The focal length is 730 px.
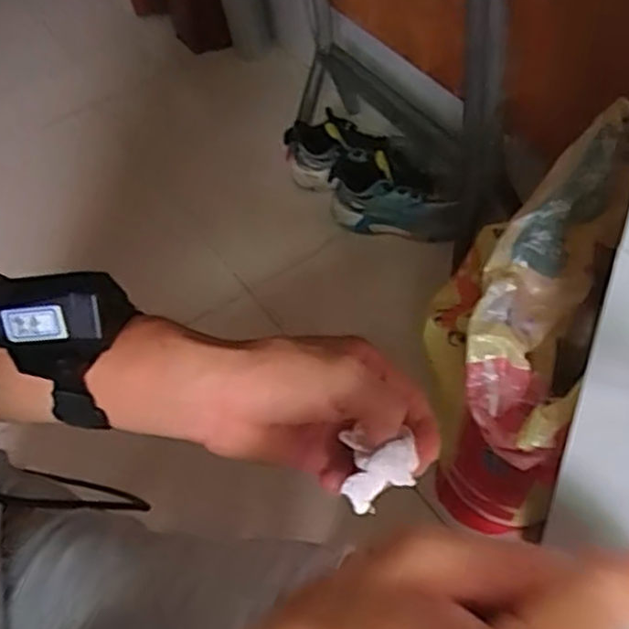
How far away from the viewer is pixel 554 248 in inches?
21.93

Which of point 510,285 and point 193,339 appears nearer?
point 193,339

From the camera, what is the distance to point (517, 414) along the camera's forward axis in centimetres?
54.8

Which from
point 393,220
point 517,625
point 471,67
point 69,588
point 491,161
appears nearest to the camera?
point 517,625

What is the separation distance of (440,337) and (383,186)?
14.16 inches

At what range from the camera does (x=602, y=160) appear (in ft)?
1.821

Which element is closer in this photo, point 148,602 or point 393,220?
point 148,602

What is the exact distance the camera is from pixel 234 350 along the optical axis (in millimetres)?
366

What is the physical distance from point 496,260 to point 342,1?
1.933 feet

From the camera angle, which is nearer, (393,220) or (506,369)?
(506,369)

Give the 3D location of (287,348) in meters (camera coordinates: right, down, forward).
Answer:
(-0.012, 0.017, 0.360)

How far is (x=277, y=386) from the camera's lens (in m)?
0.360

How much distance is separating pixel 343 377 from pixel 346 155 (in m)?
0.821

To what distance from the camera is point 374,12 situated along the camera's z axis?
945 mm

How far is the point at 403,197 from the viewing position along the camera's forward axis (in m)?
1.057

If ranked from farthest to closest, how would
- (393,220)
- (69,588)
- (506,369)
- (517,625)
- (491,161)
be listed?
(393,220), (491,161), (506,369), (69,588), (517,625)

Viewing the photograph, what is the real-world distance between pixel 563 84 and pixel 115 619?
23.70 inches

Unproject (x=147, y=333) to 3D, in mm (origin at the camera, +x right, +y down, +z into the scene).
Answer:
(-82, 9, 376)

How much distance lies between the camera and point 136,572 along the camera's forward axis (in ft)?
1.279

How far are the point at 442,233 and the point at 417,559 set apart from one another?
2.949 ft

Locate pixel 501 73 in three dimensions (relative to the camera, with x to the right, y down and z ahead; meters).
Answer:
(0.197, -0.254, 0.749)

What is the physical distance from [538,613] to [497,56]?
0.661m

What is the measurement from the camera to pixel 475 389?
0.535 metres
